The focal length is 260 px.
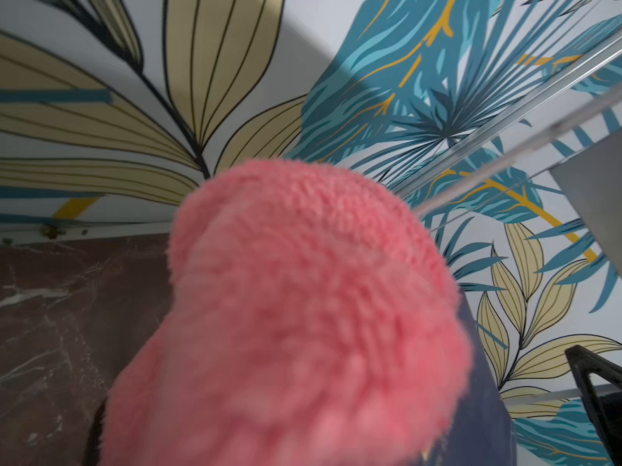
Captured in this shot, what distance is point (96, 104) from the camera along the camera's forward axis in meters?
0.176

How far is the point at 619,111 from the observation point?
489 millimetres

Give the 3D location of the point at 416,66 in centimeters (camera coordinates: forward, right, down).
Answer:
(30.4, 12.5, -18.5)

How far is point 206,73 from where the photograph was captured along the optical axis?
0.633 ft

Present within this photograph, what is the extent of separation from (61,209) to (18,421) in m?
0.153

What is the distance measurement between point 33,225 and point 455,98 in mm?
558

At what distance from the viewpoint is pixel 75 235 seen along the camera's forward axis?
257mm

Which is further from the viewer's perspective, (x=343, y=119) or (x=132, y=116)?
(x=343, y=119)

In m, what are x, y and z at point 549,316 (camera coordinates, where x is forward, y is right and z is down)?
(0.574, 0.537, 0.176)

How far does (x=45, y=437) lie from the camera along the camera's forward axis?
7.29 inches

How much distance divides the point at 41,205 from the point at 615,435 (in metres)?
0.542

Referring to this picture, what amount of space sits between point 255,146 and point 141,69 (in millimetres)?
131

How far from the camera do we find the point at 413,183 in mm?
716

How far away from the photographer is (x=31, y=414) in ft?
0.608

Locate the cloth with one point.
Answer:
(299, 322)

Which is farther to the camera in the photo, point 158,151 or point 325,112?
point 325,112

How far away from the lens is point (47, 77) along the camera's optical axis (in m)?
0.150

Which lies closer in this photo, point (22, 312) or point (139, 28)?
point (139, 28)
